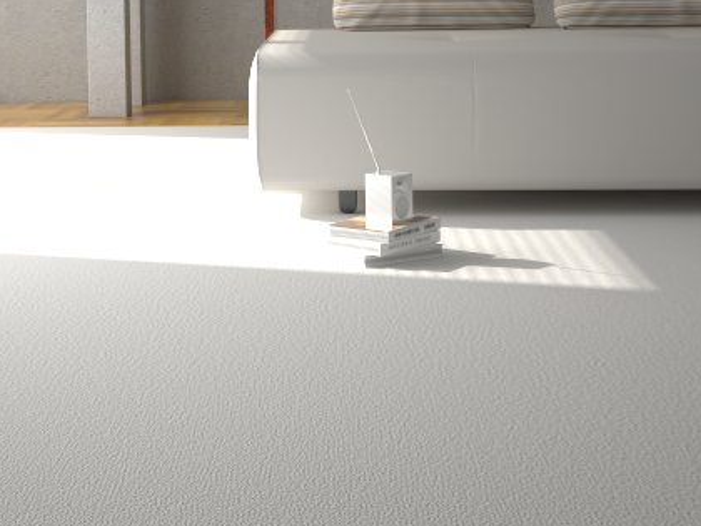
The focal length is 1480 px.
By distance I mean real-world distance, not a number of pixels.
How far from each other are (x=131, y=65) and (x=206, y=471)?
5599 millimetres

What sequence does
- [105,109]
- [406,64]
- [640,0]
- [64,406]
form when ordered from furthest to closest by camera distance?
[105,109] → [640,0] → [406,64] → [64,406]

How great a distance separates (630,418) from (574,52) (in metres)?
2.10

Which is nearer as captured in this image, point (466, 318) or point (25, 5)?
point (466, 318)

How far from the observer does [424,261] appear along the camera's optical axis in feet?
13.2

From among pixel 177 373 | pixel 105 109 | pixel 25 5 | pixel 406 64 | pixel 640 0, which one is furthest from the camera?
pixel 25 5

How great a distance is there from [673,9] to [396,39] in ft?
3.84

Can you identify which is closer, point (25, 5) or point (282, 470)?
point (282, 470)

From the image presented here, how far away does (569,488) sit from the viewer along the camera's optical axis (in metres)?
2.36

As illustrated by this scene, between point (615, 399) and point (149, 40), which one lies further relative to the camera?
point (149, 40)

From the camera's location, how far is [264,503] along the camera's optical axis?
2280 millimetres

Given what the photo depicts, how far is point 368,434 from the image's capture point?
2.60 meters

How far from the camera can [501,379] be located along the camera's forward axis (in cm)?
293

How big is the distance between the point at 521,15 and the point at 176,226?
6.39 ft

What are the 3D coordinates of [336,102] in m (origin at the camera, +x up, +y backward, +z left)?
(0.49, -4.58, 0.04)

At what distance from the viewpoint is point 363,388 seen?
2.87 m

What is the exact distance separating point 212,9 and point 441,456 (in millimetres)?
6278

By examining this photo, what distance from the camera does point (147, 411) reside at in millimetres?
2709

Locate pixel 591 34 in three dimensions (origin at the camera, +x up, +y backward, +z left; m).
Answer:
(0.82, -5.36, -0.87)

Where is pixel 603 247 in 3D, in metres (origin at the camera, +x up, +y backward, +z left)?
(0.05, -4.19, -0.69)

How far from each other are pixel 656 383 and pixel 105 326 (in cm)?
118

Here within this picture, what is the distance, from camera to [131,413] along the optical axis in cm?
270

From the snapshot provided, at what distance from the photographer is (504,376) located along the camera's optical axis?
116 inches
